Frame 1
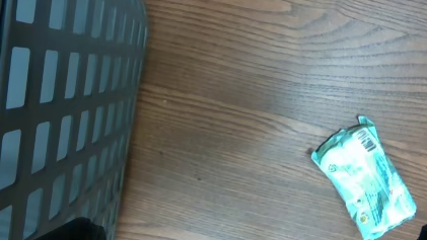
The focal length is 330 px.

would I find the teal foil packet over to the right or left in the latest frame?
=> right
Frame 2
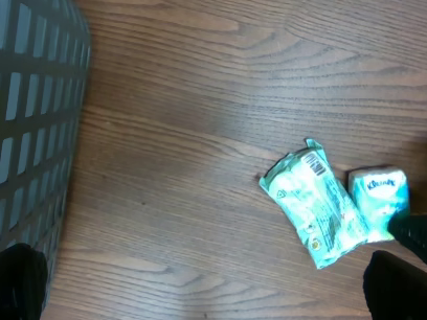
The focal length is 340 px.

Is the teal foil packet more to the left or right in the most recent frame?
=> right
